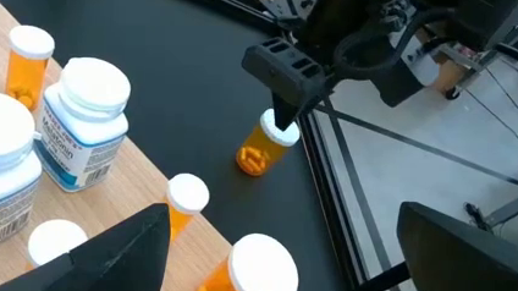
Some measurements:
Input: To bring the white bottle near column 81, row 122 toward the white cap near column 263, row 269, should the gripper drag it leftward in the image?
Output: no
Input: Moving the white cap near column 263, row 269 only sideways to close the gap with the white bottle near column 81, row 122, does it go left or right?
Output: left
